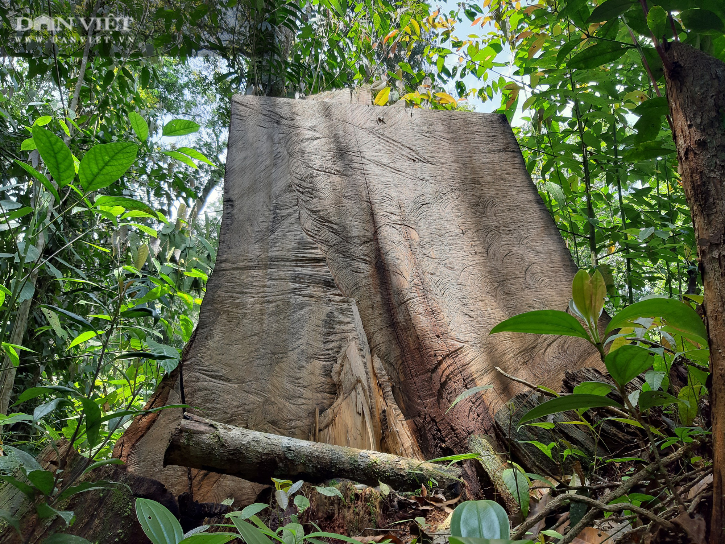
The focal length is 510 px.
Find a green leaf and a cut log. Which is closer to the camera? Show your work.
Green leaf: pixel (567, 405), depth ≈ 94.2 cm
Cut log: pixel (368, 283), depth ≈ 205.3 cm
Compare the depths: 94.2 < 205.3
Closer: green leaf
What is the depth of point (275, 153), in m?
2.471
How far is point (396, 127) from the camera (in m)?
2.577
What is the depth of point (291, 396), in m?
1.802
